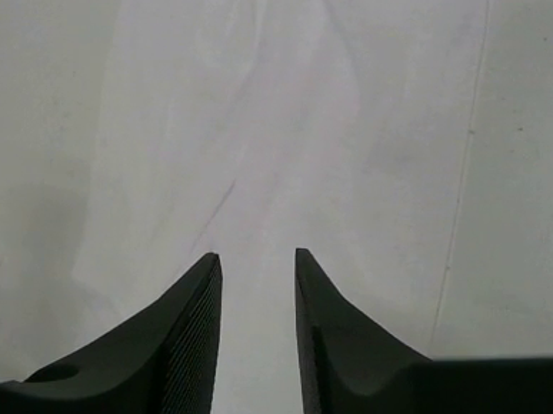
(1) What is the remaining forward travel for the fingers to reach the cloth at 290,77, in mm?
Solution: Roughly 151 millimeters
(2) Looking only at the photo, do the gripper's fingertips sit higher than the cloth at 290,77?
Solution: No
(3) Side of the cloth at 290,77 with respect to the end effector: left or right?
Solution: Right
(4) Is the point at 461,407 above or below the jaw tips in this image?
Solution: Below
